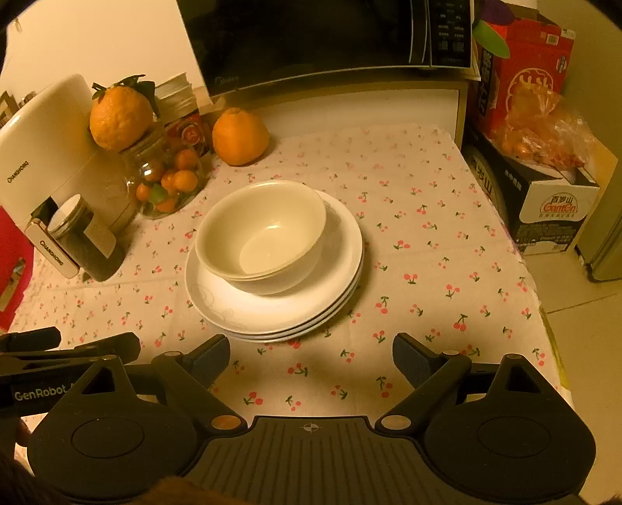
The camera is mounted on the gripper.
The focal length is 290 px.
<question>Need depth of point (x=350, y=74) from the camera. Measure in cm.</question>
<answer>About 42.3 cm from the camera.</answer>
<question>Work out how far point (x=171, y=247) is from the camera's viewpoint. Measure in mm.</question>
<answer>Roughly 361 mm from the viewpoint.</answer>
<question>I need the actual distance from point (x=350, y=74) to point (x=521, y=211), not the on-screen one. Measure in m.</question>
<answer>About 0.445 m apart.</answer>
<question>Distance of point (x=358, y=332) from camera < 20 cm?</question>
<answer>no</answer>
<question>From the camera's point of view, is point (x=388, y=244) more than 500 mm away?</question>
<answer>no</answer>
